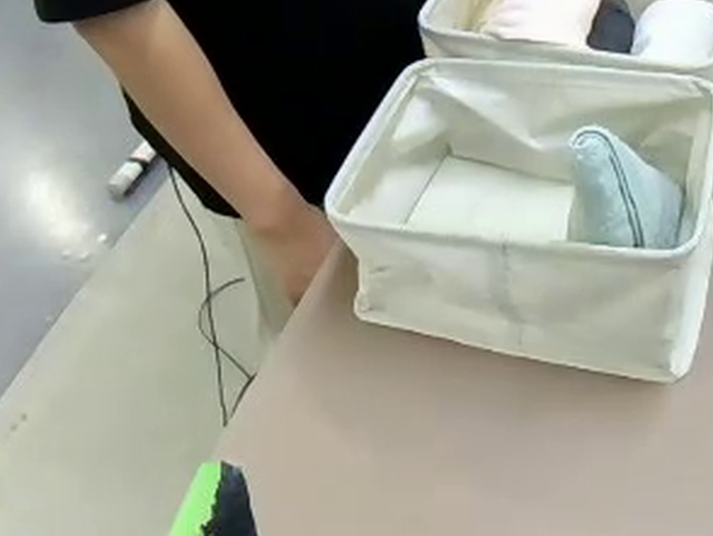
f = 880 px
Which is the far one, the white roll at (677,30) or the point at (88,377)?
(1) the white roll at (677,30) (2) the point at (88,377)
(2) the point at (88,377)
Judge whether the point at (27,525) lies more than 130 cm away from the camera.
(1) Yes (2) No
(1) Yes
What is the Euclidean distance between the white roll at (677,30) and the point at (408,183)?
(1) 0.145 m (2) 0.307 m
(2) 0.307 m
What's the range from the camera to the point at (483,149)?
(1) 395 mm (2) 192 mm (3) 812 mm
(3) 812 mm
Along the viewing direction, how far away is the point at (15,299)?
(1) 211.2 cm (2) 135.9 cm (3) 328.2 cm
(1) 211.2 cm
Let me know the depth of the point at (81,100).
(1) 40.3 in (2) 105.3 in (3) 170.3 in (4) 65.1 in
(2) 105.3 in
